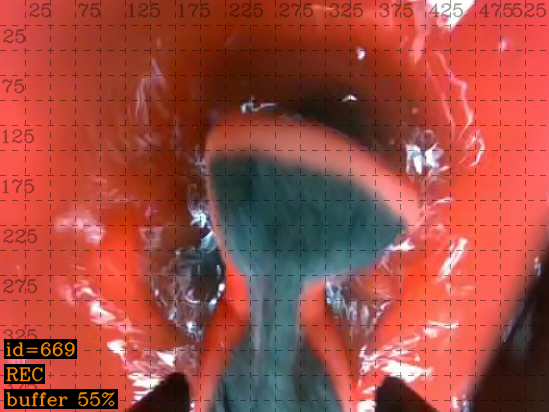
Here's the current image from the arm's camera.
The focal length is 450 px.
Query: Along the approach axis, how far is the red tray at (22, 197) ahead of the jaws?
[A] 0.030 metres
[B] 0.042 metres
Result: [B]
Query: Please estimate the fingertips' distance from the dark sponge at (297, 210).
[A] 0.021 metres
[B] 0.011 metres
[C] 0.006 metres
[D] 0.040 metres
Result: [D]
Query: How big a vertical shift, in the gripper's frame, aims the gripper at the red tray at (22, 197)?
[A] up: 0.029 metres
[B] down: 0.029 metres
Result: [A]
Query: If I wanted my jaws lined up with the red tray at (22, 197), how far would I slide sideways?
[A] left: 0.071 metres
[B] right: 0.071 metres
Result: [A]
